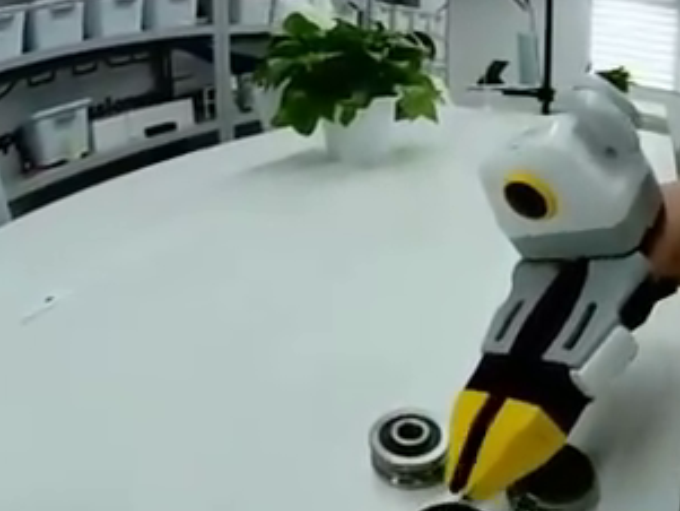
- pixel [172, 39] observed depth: 87.7 inches.
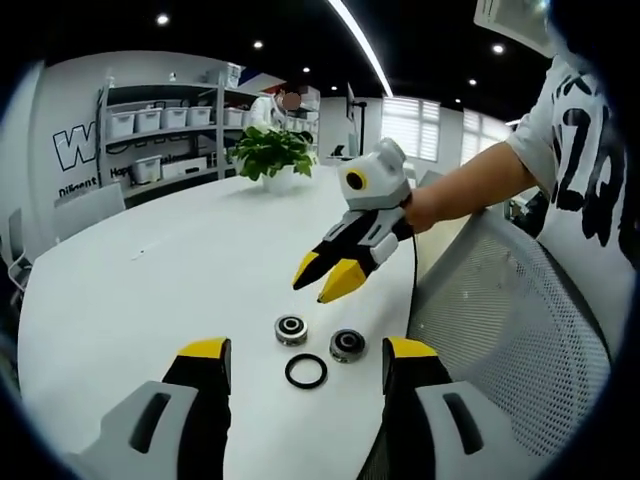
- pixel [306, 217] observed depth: 25.4 inches.
